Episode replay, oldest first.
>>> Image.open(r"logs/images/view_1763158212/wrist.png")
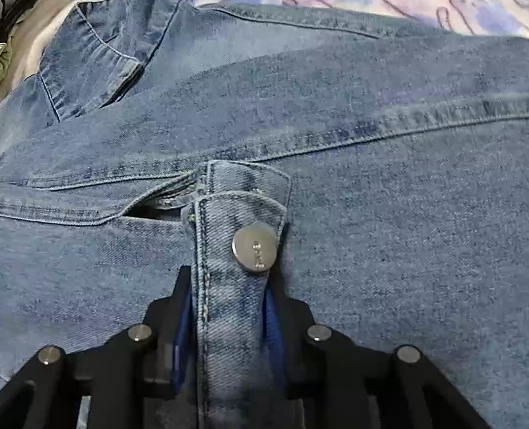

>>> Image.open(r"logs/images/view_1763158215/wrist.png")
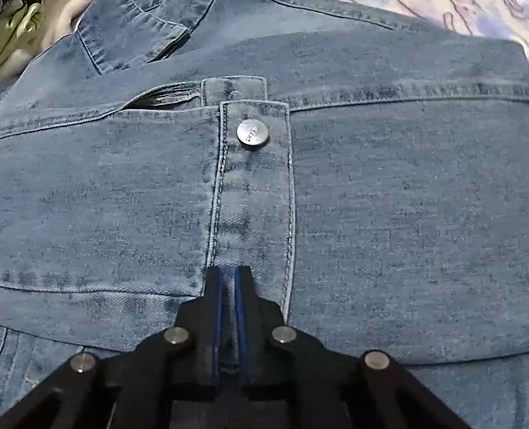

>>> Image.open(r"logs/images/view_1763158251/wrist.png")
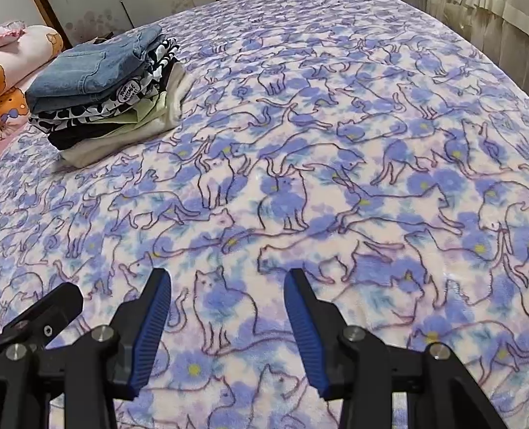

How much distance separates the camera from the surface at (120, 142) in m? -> 0.549
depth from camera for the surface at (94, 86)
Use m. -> 0.450
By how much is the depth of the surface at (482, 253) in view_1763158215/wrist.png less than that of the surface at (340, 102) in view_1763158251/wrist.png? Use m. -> 0.373
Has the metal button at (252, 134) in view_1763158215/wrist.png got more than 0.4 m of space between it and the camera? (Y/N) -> N.
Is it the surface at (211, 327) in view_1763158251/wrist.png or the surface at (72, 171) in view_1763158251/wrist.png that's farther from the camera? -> surface at (72, 171) in view_1763158251/wrist.png
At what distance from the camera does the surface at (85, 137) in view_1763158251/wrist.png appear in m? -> 0.523
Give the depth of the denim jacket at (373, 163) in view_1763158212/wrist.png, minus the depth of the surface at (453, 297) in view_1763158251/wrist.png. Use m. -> -0.137
